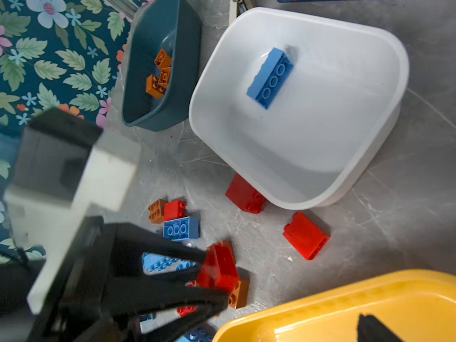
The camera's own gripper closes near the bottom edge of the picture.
**For alignment with the white tub seen at (300, 148), would you move the gripper left or right?**
Right

**How far in front of the end effector tip, along its axis, is the white tub seen at (300, 148)? Use cm.**
22.0 cm

